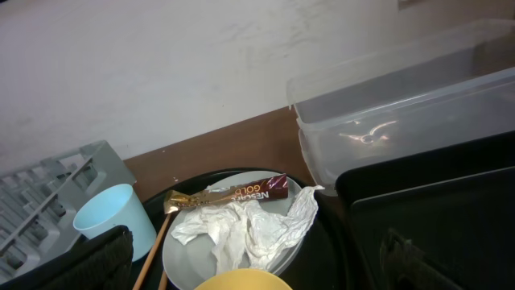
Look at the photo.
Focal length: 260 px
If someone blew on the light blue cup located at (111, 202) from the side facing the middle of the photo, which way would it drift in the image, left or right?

Left.

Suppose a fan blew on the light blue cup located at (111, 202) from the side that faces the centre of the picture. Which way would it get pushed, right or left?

Left.

